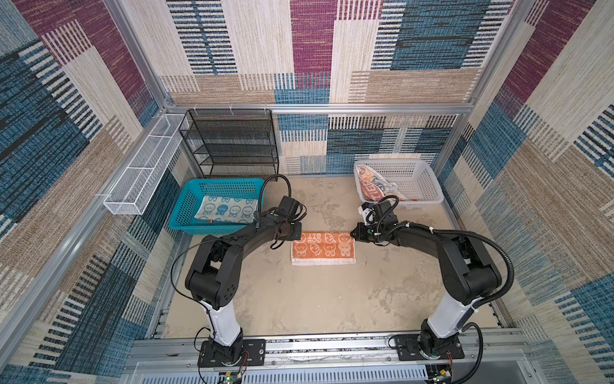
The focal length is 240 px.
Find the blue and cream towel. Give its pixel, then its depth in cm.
(217, 208), 108.8 cm
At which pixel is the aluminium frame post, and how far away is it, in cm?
(440, 166), 120.3 cm
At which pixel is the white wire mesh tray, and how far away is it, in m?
(154, 154), 0.830 m
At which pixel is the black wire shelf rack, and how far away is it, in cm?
(224, 143), 111.5 cm
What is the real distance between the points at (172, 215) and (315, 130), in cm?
68.6
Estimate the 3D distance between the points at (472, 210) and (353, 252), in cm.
52.5
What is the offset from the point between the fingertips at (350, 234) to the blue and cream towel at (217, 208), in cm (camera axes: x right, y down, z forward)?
-57.8, -9.7, 12.2
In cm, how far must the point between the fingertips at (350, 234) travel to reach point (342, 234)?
3.2
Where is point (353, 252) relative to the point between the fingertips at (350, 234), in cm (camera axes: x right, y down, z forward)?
0.7, 7.1, -0.9
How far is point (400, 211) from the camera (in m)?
1.064
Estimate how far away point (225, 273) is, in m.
0.485
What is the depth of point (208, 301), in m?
0.494
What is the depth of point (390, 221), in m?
0.779
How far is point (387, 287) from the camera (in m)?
0.877
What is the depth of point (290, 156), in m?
1.178
